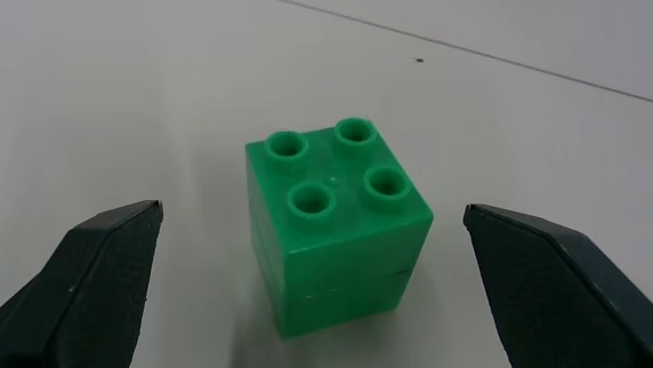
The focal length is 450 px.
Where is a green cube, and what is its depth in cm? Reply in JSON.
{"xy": [339, 217], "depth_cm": 9.6}
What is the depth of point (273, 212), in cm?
9.5
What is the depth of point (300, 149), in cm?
10.6
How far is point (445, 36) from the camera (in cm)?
21.9
